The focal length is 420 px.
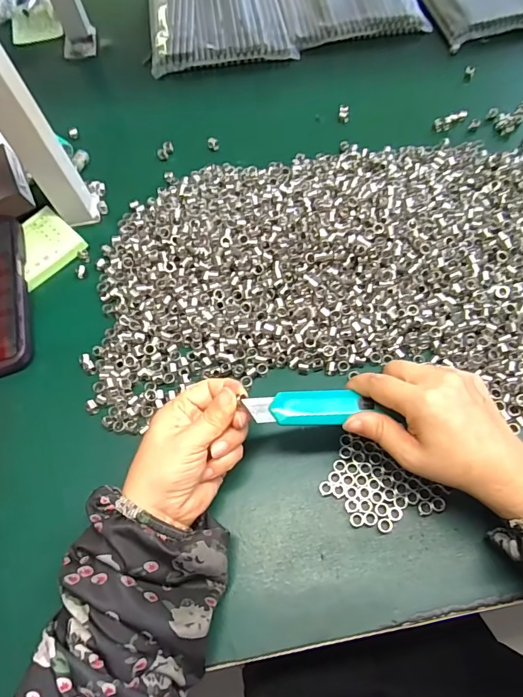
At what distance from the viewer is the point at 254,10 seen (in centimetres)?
64.5

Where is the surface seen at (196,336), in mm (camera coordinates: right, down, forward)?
(-57, -8, 398)

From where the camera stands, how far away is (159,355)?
39.5cm

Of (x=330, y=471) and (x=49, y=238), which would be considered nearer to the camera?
(x=330, y=471)

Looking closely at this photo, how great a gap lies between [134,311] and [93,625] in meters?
0.266

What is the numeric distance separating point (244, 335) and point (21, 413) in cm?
21.6

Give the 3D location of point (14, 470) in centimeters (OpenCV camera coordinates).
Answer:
(-21.3, 10.9, 38.4)

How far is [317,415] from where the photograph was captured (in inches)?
11.32

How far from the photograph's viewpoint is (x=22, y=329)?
0.423 metres

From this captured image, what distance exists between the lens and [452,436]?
0.244 meters

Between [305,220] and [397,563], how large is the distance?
313mm

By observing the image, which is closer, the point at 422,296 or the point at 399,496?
the point at 399,496

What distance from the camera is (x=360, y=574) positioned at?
0.285 meters

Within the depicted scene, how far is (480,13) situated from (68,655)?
0.805m

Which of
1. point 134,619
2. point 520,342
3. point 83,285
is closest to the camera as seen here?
point 134,619

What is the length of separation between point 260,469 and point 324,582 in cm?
10.1

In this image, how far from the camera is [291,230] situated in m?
0.419

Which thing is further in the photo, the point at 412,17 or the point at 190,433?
the point at 412,17

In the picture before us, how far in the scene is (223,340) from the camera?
391mm

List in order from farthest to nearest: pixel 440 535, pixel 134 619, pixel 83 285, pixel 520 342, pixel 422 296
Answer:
1. pixel 83 285
2. pixel 422 296
3. pixel 520 342
4. pixel 440 535
5. pixel 134 619

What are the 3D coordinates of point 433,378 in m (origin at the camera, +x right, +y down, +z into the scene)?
(0.112, 0.020, 0.263)

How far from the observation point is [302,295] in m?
0.396

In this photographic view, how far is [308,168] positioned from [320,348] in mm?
220
